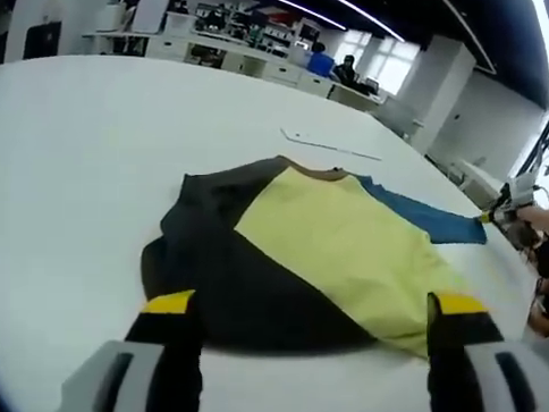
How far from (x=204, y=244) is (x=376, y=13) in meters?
5.903

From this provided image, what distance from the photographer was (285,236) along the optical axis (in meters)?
0.243

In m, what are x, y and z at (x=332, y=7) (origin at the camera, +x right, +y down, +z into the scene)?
(1.269, -5.089, 4.439)

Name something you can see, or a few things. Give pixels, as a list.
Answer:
- white counter (62, 156)

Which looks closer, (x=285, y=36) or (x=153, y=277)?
(x=153, y=277)

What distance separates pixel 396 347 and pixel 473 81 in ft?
18.884

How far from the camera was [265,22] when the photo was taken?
14.627 ft

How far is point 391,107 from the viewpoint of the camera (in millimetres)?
2554

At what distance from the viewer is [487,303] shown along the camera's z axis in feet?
0.839

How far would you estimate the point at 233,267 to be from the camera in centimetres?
18.4

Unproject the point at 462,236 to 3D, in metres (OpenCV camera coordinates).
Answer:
(0.405, 0.074, 0.403)

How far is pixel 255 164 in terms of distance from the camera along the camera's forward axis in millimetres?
334

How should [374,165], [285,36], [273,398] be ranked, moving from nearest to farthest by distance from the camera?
[273,398] → [374,165] → [285,36]

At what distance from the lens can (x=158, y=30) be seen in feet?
4.840

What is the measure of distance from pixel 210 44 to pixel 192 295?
239.9cm

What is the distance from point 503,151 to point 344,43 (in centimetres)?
522.2

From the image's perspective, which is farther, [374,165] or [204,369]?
[374,165]

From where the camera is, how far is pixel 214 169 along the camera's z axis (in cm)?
31.7
